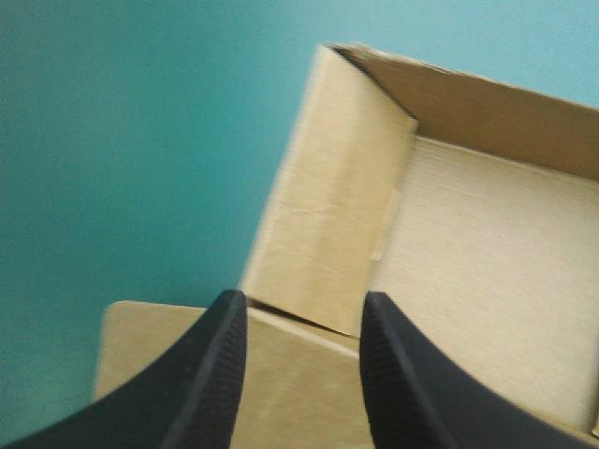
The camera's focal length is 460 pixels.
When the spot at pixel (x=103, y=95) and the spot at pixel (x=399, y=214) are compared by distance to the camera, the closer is the spot at pixel (x=399, y=214).
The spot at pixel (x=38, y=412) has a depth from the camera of 37.7 cm.
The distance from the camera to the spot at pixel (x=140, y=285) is 39.5 cm.
